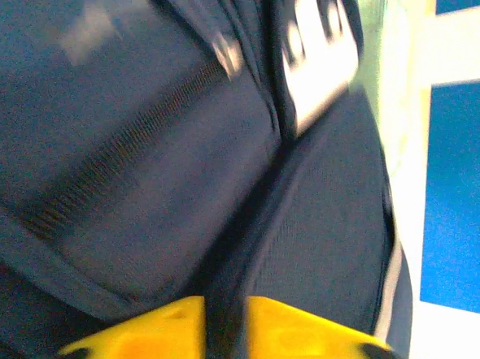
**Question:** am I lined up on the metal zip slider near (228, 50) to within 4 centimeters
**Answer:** no

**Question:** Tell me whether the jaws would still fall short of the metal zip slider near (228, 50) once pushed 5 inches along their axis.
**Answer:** no

